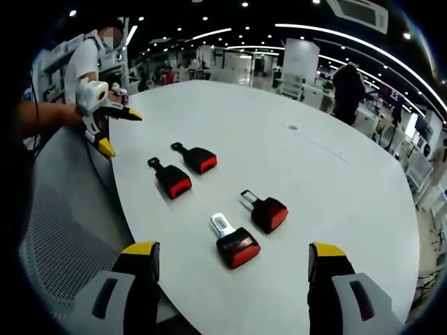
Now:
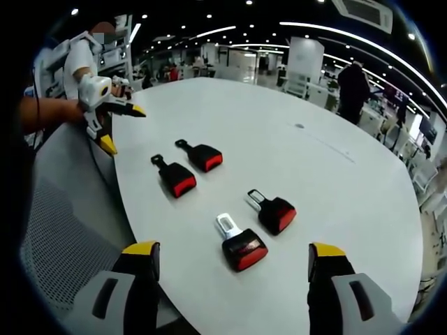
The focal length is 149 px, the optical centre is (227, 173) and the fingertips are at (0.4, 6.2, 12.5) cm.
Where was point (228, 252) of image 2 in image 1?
[222, 250]
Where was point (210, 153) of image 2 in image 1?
[205, 156]
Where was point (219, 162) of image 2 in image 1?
[214, 165]
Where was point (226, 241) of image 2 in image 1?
[220, 240]
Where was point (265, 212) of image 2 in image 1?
[258, 211]
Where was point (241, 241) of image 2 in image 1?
[234, 239]
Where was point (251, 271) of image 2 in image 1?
[244, 268]
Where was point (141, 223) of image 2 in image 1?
[139, 224]
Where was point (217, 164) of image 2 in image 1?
[212, 166]
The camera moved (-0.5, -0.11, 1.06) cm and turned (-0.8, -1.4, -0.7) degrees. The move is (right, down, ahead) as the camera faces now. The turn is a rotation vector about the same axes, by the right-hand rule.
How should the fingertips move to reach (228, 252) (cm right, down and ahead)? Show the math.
In image 1: (222, 250)
Lens distortion: small
Corrected for the turn = (222, 250) rotated by (0.8, 1.4, 0.7) degrees = (225, 247)
Disparity in y = 247 - 252 = -5 px, too small to triangulate
Depth by eye ≈ 17.9 cm
Right of the camera ≈ 0.0 cm
Down from the camera ≈ 10.7 cm
Offset = (right, down, depth) - fingertips = (0.0, 10.7, 17.9) - (0.4, 6.2, 12.5) = (-0.4, 4.5, 5.4) cm
Between the fingers? no
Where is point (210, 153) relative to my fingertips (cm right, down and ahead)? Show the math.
In image 1: (205, 156)
Lens distortion: small
Corrected for the turn = (205, 156) rotated by (0.8, 1.4, 0.7) degrees = (209, 154)
Disparity in x = 209 - 210 = -1 px, too small to triangulate
Depth by eye ≈ 31.4 cm
Right of the camera ≈ -3.7 cm
Down from the camera ≈ -4.1 cm
Offset = (right, down, depth) - fingertips = (-3.7, -4.1, 31.4) - (0.4, 6.2, 12.5) = (-4.1, -10.3, 18.9) cm
Between the fingers? no
